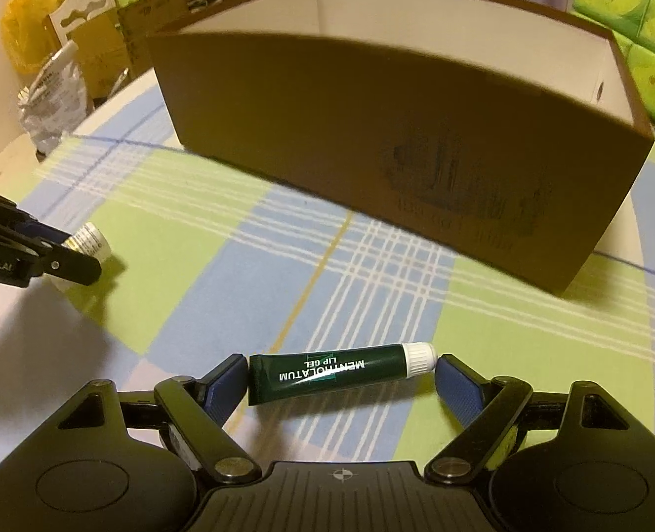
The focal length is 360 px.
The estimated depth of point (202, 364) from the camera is 188 millimetres.
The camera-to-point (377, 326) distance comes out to 196 millimetres.
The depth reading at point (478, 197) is 182 millimetres.
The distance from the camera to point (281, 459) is 154 millimetres.
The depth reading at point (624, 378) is 155 millimetres.
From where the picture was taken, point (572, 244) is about 163 millimetres away.
